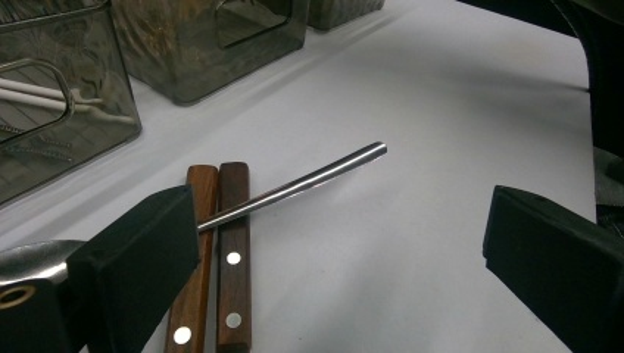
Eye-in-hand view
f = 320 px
How far from the camera would you say the spot at [22, 174] is? Measure in m.
0.151
distance the spot at [140, 94] and the thin steel rod at [295, 186]
Measure in m.
0.144
Is the thin steel rod at [295, 186] further back in the scene than the spot at [215, 325]? Yes or no?
yes
Compute the depth of the spot at [337, 336] in camera coordinates. Measure in m.
0.137
What's the distance between the spot at [292, 244] and the spot at [215, 325]? Measure in m.
0.052
Measure how far the spot at [337, 336] and the spot at [100, 28] are from each other. Measure in m.
0.176
